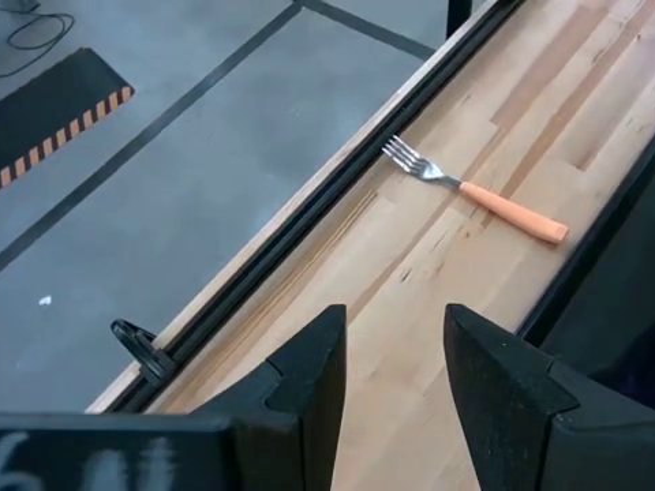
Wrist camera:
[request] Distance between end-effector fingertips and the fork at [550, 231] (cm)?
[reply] I'd put it at 34.4 cm.
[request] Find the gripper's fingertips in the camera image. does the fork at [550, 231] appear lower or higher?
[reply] In the camera image, the fork at [550, 231] appears higher than the gripper's fingertips.
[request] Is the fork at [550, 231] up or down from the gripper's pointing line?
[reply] It's down.
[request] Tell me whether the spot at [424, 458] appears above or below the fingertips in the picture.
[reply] In the picture, the spot at [424, 458] is below the fingertips.
